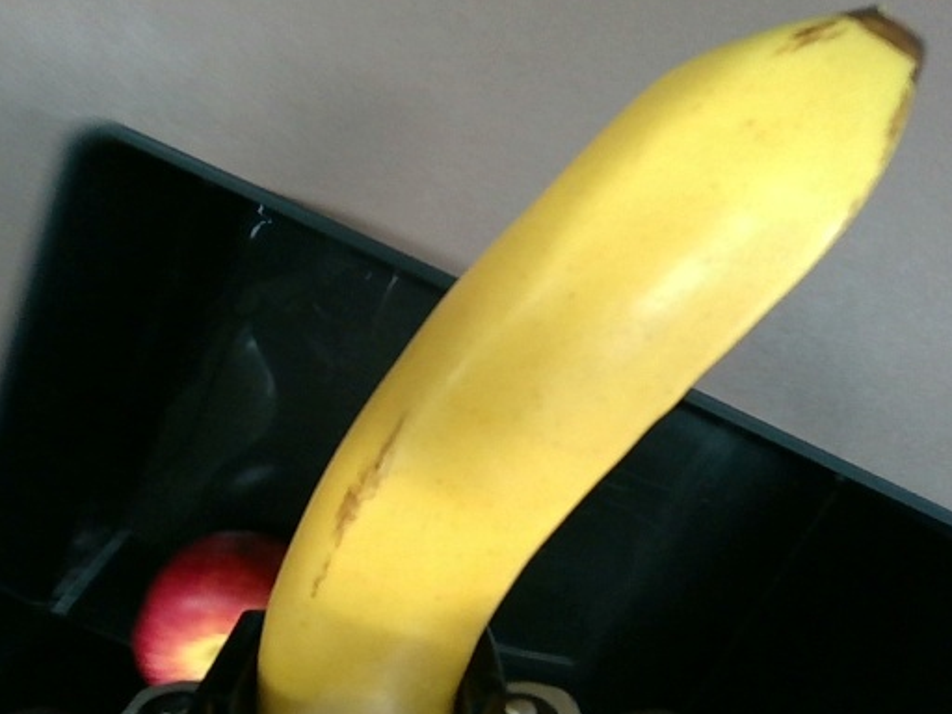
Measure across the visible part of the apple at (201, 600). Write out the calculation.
Real size ≈ 6.9 cm
Endpoints: (140, 670), (261, 534)
Size in pixels = √((261 − 140)² + (670 − 534)²) = 182 px
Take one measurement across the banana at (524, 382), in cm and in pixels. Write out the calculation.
Real size ≈ 3.7 cm
Endpoints: (431, 319), (626, 451)
Size in pixels = √((626 − 431)² + (451 − 319)²) = 235 px
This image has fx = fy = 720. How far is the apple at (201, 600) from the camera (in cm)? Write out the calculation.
Distance from the camera = focal length × real size ÷ size in pixels = 720 × 6.9 ÷ 182 = 27.3 cm
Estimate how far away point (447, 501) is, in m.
0.110
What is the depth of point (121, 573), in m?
0.336
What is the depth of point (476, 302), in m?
0.109
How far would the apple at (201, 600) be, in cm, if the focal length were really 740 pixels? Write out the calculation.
Distance from the camera = focal length × real size ÷ size in pixels = 740 × 6.9 ÷ 182 = 28.1 cm
